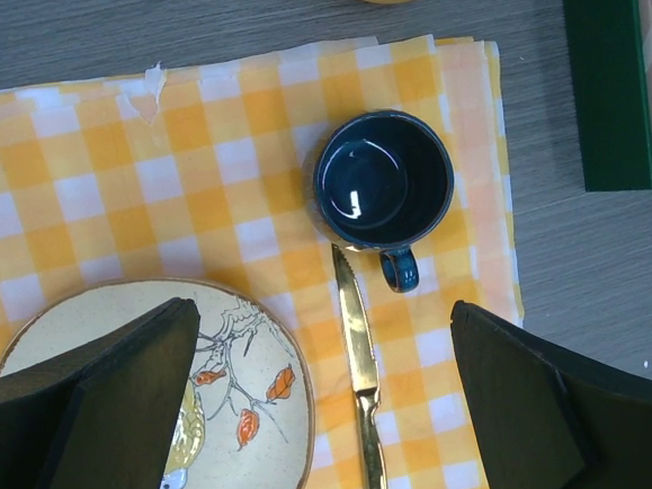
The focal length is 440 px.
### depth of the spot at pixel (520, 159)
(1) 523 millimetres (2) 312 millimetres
(2)

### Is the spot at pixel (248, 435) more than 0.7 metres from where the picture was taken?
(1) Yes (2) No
(2)

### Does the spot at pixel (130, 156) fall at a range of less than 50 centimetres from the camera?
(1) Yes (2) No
(1)

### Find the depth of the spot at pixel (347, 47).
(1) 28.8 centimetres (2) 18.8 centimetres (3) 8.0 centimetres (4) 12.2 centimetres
(1)

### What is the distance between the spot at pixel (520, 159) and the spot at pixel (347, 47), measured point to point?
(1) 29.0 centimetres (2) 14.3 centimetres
(2)

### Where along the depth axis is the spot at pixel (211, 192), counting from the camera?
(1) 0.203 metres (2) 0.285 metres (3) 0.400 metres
(2)

